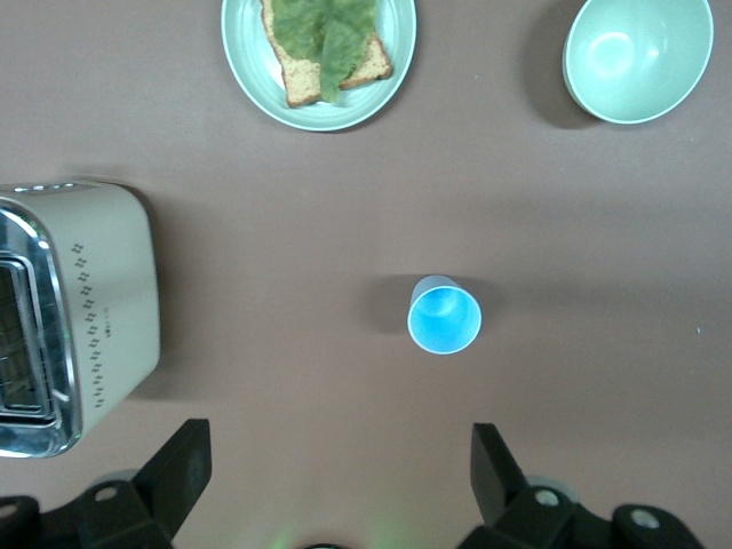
Question: Gripper shoves the light-blue cup near (443, 319) sideways, camera view: which way does it go, left or right?
Answer: right

Question: With image x growing to the right, if the target is the light-blue cup near (443, 319) and the gripper is at the toaster near (80, 315), is the error (target x minus gripper x) positive or negative?
Answer: positive

